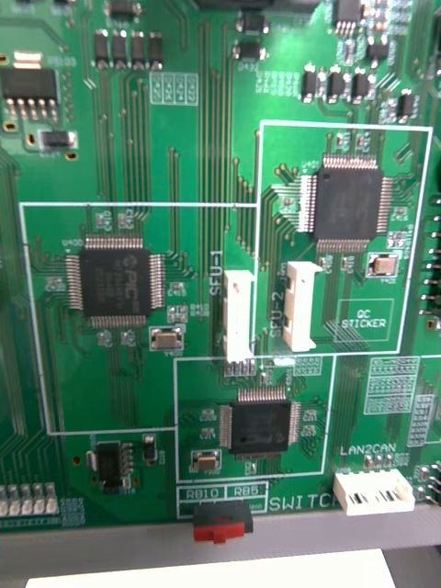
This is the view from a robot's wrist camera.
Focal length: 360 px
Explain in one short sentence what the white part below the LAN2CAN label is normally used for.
It is a socket for plugging in a cable.
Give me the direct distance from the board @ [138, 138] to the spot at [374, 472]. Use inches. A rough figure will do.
3 inches.
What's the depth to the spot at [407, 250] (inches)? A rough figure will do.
2 inches.
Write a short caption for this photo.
Green circuit board with chips and connectors
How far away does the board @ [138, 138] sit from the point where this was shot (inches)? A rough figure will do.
2 inches.
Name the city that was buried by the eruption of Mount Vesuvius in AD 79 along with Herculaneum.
Pompeii
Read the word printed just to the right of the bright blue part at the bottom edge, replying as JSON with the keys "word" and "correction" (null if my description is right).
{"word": "SWITCH", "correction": "The part at the bottom edge is red and black, not bright blue."}
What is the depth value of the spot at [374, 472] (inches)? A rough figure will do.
3 inches.
